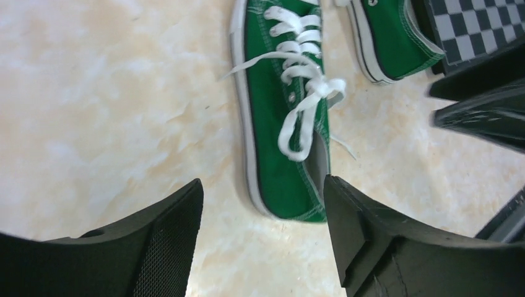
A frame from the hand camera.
Which direction word would guide someone correctly about where the green sneaker at (285, 88) is relative to the green shoe at (398, 52), left or right?
Left.
If the arms must not cross, with one working from the image's left and the other from its right, which object goes to the right arm, the green shoe at (398, 52) or the green sneaker at (285, 88)?
The green shoe.
